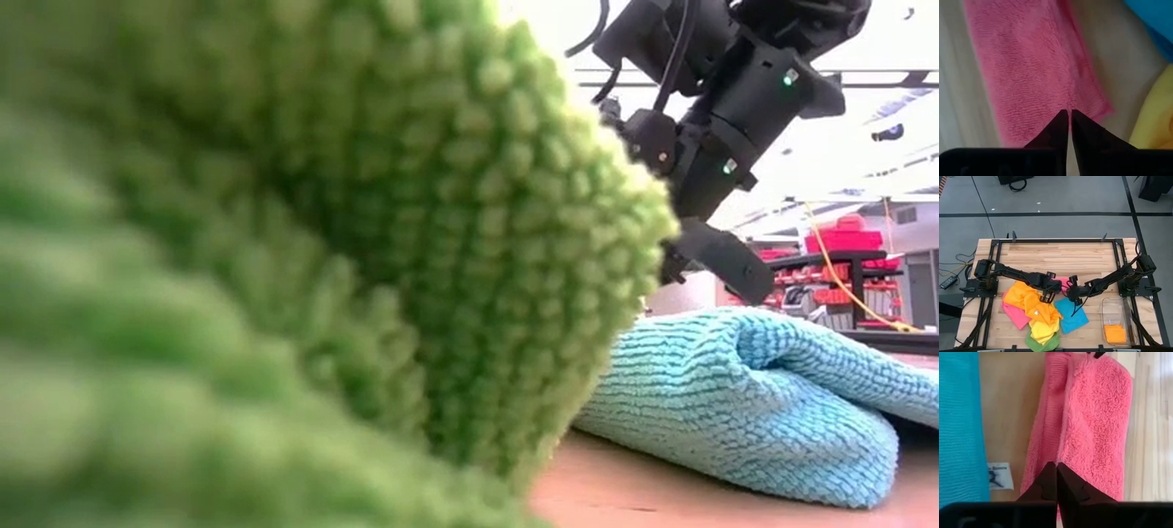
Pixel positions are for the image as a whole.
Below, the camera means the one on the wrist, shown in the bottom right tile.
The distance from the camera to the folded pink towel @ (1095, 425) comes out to 15cm.
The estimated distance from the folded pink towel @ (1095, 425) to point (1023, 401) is 7cm.
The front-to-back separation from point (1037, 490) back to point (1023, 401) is 7cm.
